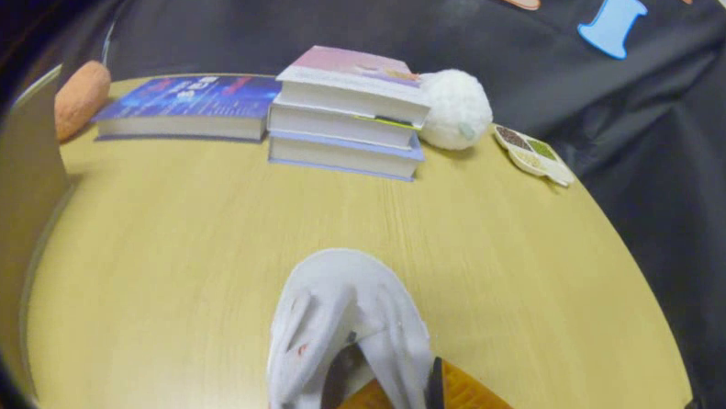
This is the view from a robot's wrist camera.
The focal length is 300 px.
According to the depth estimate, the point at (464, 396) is 9.0 centimetres from the camera.
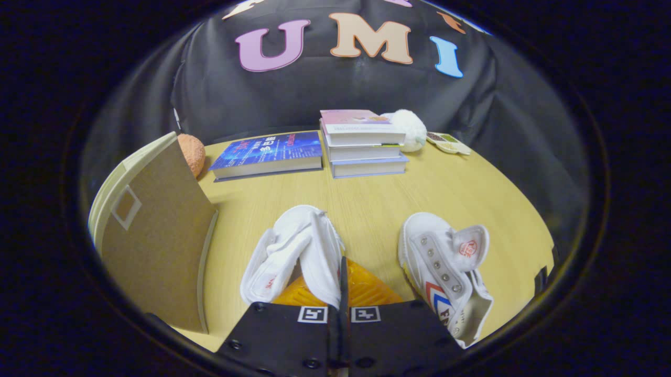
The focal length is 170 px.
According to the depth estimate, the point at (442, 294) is 11.1 centimetres from the camera.
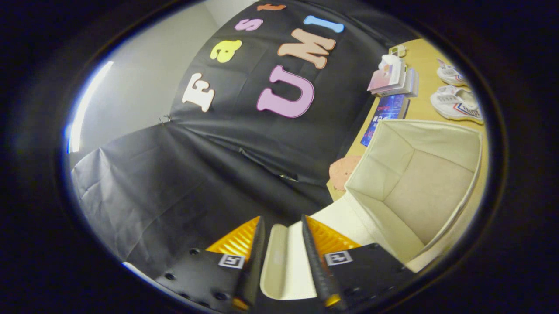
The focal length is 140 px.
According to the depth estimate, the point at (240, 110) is 80.2 centimetres from the camera.
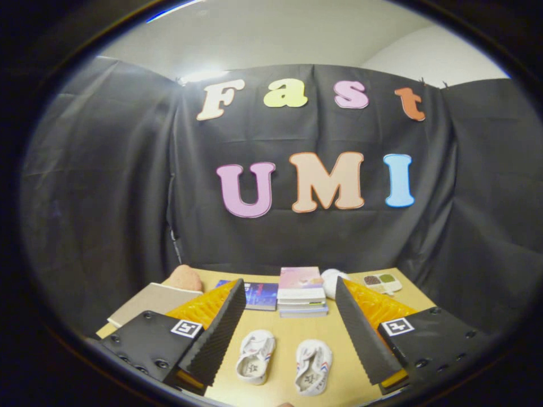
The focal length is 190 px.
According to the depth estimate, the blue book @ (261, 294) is 62.1 centimetres from the camera.
